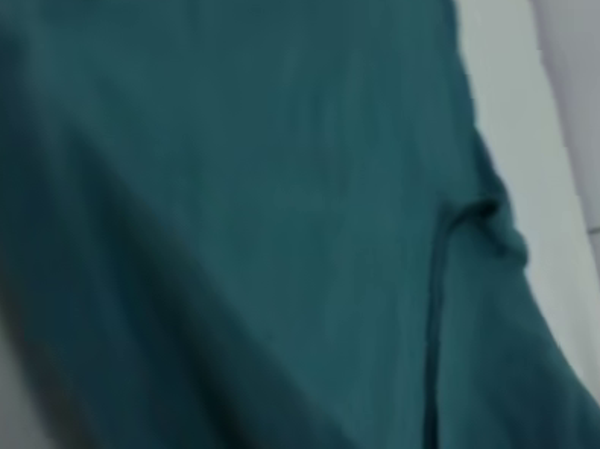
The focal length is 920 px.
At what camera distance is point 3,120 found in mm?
237

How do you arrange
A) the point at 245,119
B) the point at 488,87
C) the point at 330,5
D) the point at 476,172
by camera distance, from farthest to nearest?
the point at 488,87 → the point at 476,172 → the point at 330,5 → the point at 245,119

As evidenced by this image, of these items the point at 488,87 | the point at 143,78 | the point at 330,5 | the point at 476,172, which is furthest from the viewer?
the point at 488,87

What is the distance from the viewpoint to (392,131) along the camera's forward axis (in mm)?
499

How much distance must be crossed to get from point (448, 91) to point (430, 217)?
0.126 m

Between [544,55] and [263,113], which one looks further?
[544,55]

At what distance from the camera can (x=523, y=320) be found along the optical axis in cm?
56.6

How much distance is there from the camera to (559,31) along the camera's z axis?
3.224ft

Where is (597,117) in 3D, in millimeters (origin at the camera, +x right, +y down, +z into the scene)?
(297, -107, 948)

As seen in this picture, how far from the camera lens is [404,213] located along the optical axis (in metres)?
0.484

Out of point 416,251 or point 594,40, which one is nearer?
point 416,251

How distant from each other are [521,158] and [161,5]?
49.8 cm

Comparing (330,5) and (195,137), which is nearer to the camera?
(195,137)

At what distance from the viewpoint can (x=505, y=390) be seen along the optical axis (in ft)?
1.736

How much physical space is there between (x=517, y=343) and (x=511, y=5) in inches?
17.48

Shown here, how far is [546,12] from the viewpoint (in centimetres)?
99.2

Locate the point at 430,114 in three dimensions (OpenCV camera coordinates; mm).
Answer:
(78, -66, 562)

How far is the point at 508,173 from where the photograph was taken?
708mm

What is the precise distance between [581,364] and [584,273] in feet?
0.436

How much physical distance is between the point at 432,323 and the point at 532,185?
33.0 cm

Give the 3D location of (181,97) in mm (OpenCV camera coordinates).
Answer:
(-41, -44, 319)

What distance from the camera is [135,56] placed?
300 mm

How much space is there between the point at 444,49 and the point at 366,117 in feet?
0.590
